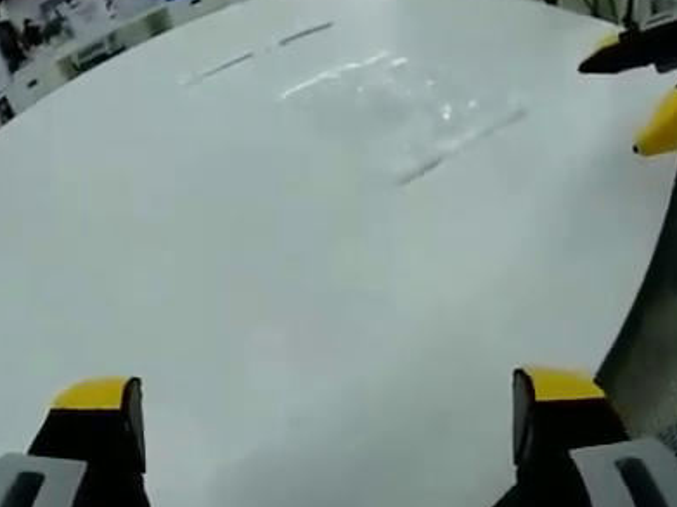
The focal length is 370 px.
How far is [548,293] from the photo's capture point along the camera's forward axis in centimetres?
18.5

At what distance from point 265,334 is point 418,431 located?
0.097 meters

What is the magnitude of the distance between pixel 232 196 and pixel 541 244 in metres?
0.229

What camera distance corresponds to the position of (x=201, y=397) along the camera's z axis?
17.7 centimetres

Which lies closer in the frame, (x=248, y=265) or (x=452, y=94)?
(x=248, y=265)

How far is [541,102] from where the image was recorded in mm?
311

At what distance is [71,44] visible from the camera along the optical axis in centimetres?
163.3

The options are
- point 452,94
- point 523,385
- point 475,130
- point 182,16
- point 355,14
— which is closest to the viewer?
point 523,385

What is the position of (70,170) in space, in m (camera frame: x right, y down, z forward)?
(-0.351, -0.098, 0.377)

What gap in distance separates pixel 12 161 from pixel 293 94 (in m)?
0.569

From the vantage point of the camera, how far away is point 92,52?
7.238 ft

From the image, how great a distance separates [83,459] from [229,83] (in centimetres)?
48.7

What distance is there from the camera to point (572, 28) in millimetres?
470

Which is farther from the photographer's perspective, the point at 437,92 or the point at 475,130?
the point at 437,92

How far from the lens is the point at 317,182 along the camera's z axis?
27.7 cm

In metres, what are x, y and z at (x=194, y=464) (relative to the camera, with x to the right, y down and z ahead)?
(-0.069, 0.108, 0.152)

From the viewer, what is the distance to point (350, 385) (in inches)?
6.81

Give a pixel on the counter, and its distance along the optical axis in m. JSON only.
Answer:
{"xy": [193, 262], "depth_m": 0.241}
